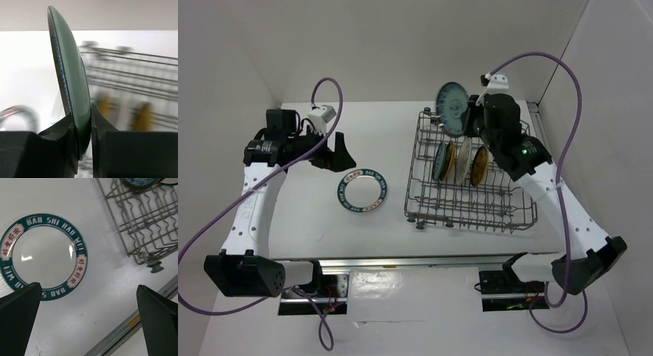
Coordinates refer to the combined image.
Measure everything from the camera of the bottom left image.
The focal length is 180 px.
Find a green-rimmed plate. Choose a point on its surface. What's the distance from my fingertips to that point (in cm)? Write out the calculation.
Where the fingertips would meet: pixel (87, 288), depth: about 14.9 cm
Green-rimmed plate: pixel (42, 256), depth: about 37.1 cm
Forward = object depth - fingertip depth = 37.1 - 14.9 = 22.2 cm
Right of the fingertips: about -10.3 cm
Down from the fingertips: about -4.0 cm
Straight-line distance = sqrt(forward^2 + right^2 + down^2) = sqrt(22.2^2 + (-10.3)^2 + (-4.0)^2) = 24.8 cm
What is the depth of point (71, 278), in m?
0.391
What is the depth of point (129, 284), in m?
0.455
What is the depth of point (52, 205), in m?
0.384
